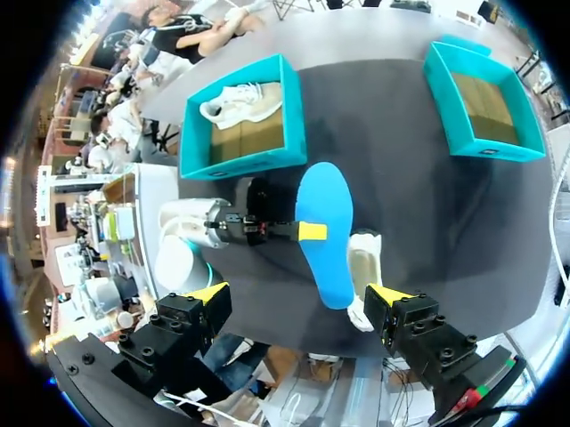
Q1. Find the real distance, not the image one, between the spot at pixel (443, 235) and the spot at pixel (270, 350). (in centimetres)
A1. 188.9

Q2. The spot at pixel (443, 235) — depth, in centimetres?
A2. 39.1

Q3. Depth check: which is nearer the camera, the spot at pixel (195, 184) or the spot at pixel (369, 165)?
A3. spot at pixel (369, 165)

